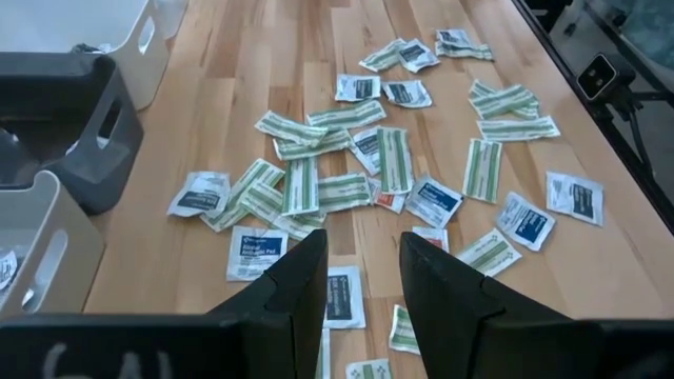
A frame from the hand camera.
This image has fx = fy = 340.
**Question:** When the green-and-white strip packet at [305, 135] is pulled away from the white packet at [524, 222], which side of the green-and-white strip packet at [305, 135] goes last, right or left?
A. left B. right
**Answer:** B.

**Question:** If the column index for the white packet at [524, 222] were accidentally copied from the green-and-white strip packet at [305, 135], would it be too small or too large, with columns numbered left to right?
A. too large B. too small
**Answer:** B.

**Question:** Would cropping away the right half of the photo leave the part of the white bin at [50, 235] in it?
A. no B. yes
**Answer:** B.

